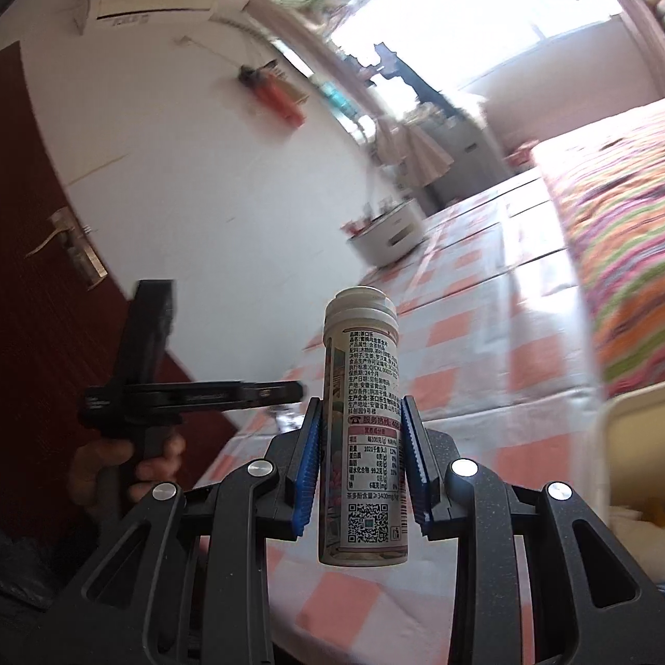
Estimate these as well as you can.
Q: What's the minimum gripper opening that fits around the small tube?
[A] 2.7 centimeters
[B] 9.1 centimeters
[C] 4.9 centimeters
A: [A] 2.7 centimeters
